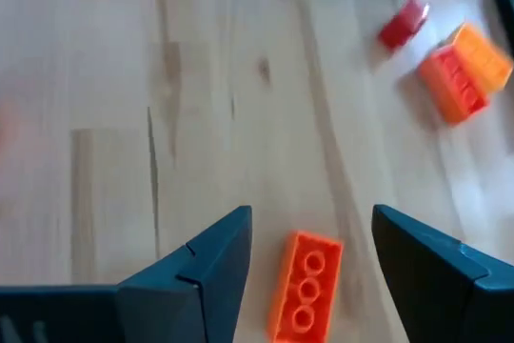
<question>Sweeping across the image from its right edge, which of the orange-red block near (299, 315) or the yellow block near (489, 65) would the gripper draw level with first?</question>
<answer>the yellow block</answer>
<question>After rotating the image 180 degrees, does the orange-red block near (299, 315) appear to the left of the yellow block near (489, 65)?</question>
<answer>no</answer>
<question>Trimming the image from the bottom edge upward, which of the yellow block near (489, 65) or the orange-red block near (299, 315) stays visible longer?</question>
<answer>the yellow block</answer>
